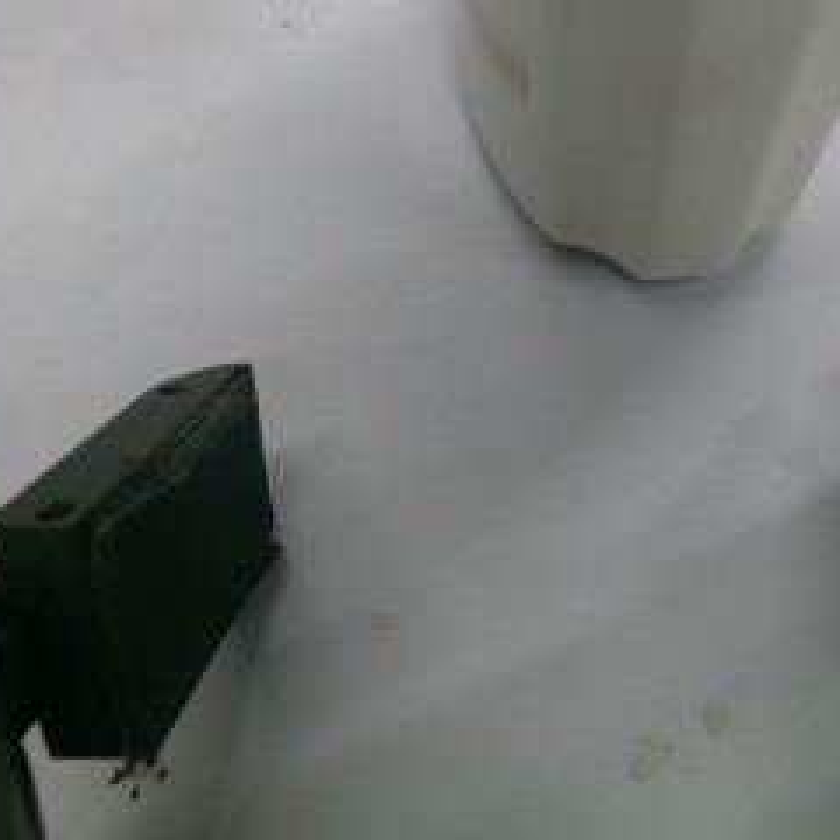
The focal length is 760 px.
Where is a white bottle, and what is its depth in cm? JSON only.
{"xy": [656, 106], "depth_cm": 8.9}
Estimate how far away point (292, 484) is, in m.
0.104
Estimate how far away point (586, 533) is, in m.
0.102
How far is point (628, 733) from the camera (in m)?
0.092
